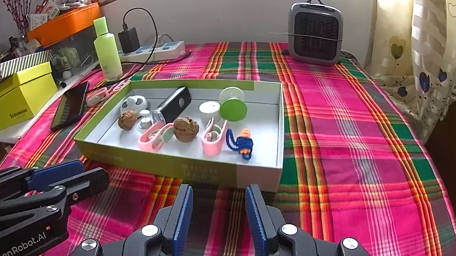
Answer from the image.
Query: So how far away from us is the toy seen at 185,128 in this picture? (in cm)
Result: 22.5cm from the camera.
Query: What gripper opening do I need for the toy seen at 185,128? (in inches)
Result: It's about 1.2in across.
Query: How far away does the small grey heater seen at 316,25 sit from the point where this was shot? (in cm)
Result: Roughly 33.4cm.
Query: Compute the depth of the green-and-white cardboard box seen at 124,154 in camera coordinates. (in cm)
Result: Its depth is about 19.8cm.
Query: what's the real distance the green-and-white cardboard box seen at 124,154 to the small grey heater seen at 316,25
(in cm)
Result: Looks like 40.6cm.
